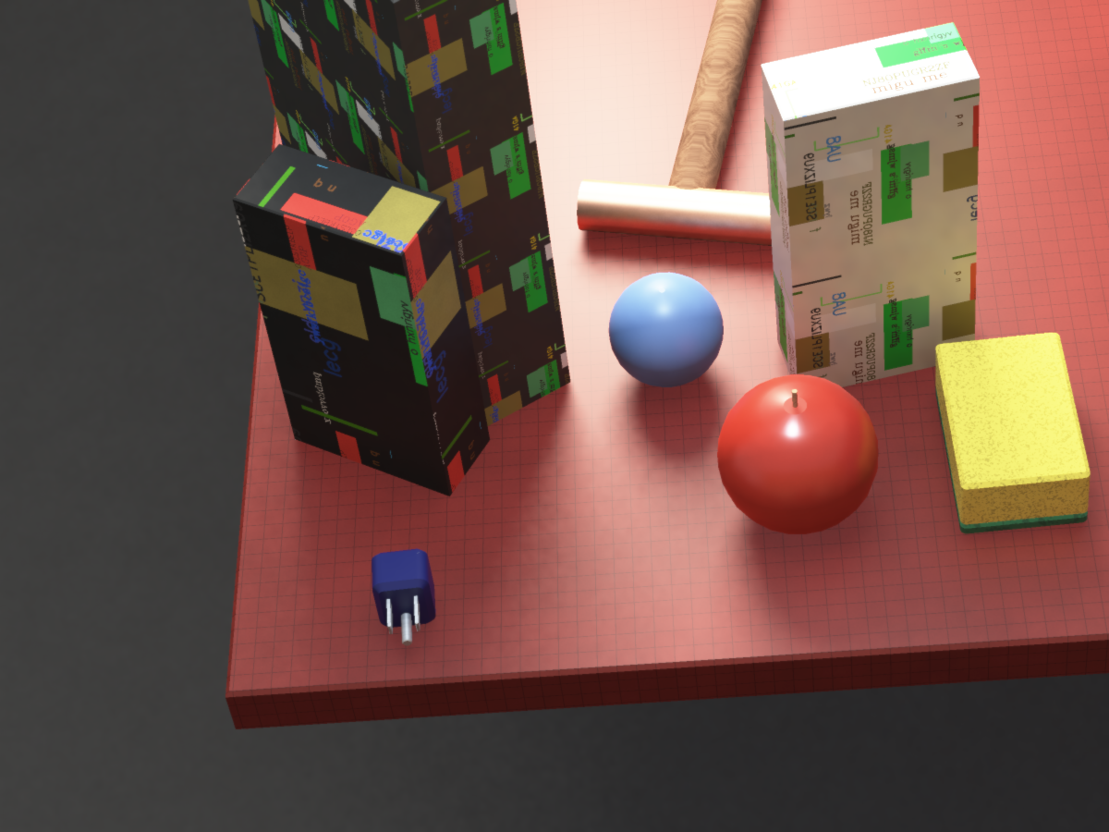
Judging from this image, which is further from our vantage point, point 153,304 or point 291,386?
point 153,304

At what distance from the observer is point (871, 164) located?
4.189 ft

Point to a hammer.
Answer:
(695,157)

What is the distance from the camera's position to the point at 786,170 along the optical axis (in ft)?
4.16

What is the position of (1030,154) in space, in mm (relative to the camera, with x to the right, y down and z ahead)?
(252, -138, 1481)

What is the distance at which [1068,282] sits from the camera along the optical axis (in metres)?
1.42

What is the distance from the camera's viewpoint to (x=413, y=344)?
1285 mm

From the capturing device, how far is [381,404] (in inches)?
52.59

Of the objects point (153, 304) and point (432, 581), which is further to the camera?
point (153, 304)

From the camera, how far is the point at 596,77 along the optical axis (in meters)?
1.55

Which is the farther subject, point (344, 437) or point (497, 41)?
point (344, 437)

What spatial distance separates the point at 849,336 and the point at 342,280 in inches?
10.02

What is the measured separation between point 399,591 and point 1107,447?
0.35 meters

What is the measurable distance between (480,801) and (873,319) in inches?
41.61

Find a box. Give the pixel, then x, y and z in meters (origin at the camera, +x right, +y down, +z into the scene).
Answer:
[365,316], at (-0.087, -0.046, 1.288)

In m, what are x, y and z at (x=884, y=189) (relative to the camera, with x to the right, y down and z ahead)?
(0.152, -0.104, 1.290)

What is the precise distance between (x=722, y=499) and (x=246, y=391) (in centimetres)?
135.8

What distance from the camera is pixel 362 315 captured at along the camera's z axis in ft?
4.23

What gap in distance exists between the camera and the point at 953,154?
4.211ft
